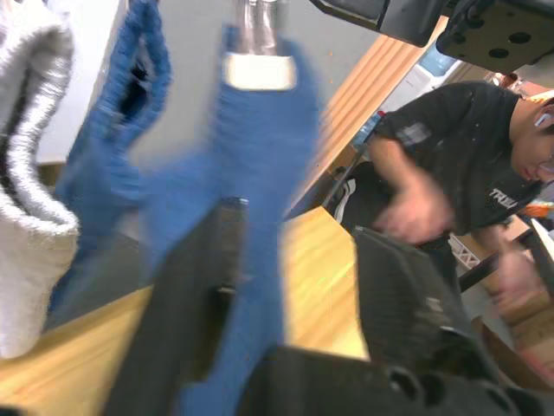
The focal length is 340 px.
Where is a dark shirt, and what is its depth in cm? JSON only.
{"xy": [453, 130], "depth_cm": 88.3}
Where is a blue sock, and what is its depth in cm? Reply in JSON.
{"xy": [256, 156], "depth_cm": 11.8}
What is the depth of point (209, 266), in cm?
6.8
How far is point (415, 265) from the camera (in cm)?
8.2
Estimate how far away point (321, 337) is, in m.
0.41
